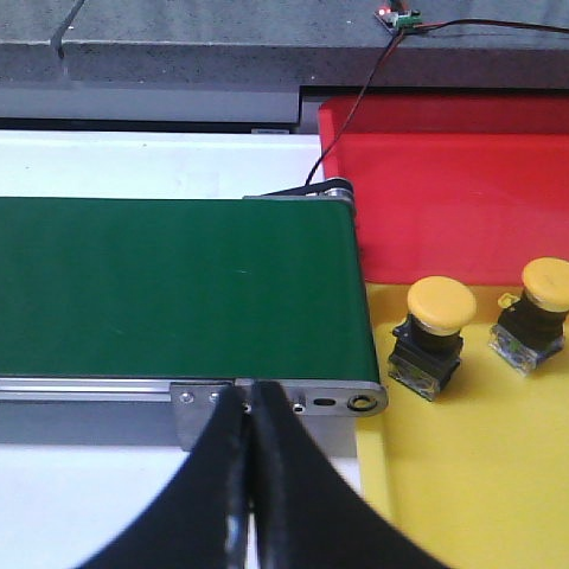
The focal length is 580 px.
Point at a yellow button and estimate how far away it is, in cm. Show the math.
Location: (439, 301)
Endpoints: (420, 280), (463, 325)
Apparent size = √((463 − 420)² + (325 − 280)²) = 62 px
True size ≈ 3.6 cm
Distance = focal length × true size / apparent size = 580 × 3.6 / 62 = 33.7 cm
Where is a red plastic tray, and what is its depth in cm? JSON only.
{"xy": [473, 184], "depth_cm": 53.5}
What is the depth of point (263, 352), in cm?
32.0
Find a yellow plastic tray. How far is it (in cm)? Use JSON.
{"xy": [505, 473], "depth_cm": 34.1}
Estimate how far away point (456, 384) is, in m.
0.385
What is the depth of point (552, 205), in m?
0.513
